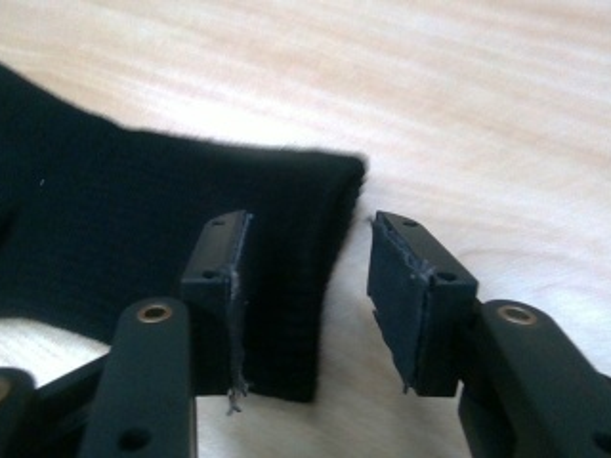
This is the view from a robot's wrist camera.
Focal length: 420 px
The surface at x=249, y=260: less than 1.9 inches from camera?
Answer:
no
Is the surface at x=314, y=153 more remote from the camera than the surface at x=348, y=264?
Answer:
yes
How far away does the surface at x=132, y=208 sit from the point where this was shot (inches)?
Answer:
4.6 inches
